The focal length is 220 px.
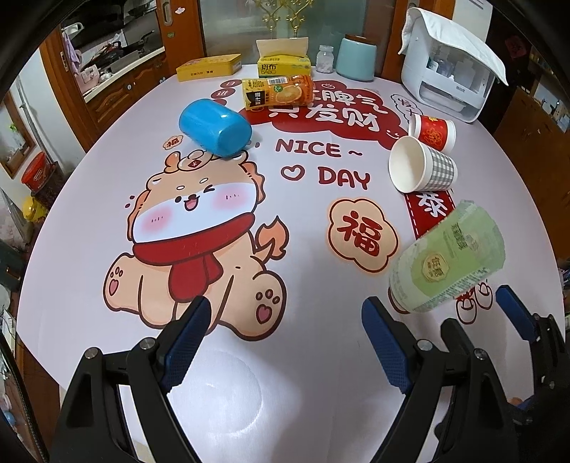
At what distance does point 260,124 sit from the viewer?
32.1 centimetres

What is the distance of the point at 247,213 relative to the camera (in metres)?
0.232

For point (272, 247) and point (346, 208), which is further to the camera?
point (346, 208)

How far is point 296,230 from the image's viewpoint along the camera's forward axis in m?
0.223

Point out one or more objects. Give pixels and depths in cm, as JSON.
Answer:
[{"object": "checked paper cup", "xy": [422, 169], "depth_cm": 20.8}, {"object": "red paper cup", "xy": [433, 132], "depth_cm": 27.0}, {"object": "blue cup", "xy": [216, 126], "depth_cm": 23.6}, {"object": "small jar", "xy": [325, 59], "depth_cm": 44.3}, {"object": "yellow tin", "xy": [208, 68], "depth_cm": 44.4}, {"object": "orange juice carton", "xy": [276, 91], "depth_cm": 30.7}]

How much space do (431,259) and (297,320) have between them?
0.119 m

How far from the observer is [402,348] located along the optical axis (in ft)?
0.222

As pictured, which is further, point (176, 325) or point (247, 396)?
point (247, 396)

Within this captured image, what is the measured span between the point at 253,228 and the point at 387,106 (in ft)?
1.411

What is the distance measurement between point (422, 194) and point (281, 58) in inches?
18.30

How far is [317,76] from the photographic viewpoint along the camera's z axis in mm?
458

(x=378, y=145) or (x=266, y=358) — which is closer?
(x=266, y=358)

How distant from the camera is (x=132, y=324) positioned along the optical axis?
0.553 ft

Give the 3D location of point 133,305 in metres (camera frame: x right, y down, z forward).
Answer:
(-0.153, 0.065, 0.178)

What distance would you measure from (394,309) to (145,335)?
239mm

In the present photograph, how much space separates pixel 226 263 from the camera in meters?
0.204

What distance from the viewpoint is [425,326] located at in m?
0.172

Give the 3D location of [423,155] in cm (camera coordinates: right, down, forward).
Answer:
(15.8, -9.8, 19.7)
